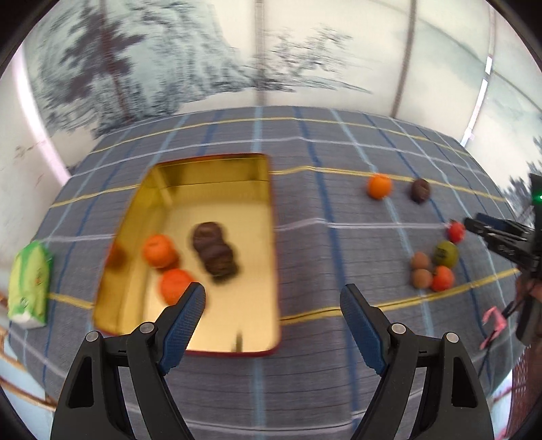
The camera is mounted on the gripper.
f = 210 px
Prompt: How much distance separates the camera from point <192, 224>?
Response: 25.4cm

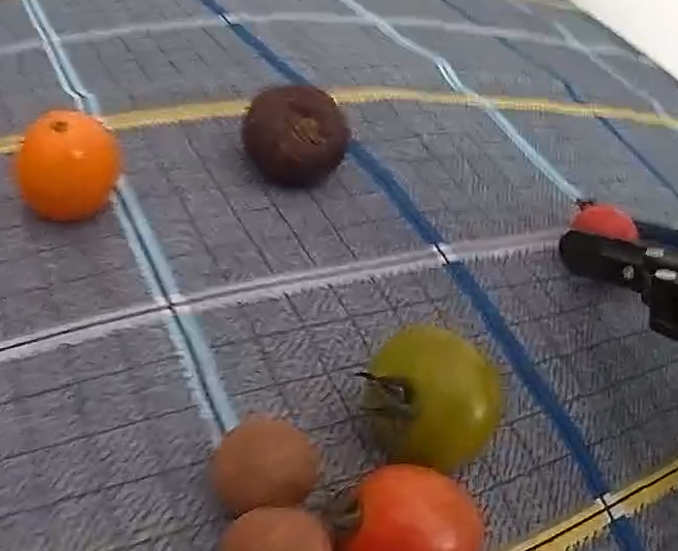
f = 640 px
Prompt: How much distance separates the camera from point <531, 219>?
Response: 27.6cm

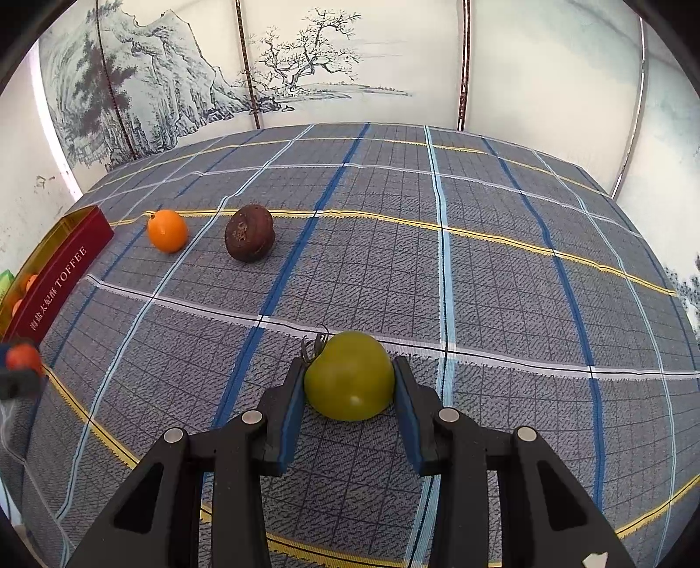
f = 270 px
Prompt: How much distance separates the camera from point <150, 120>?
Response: 51.2cm

